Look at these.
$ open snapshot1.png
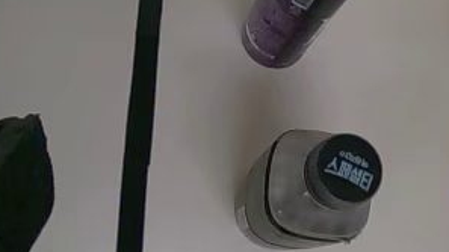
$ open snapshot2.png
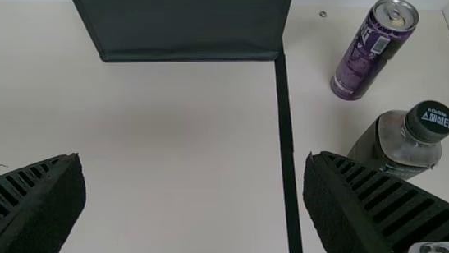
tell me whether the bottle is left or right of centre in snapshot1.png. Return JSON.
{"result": "right"}
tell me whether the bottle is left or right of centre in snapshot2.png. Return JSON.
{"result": "right"}
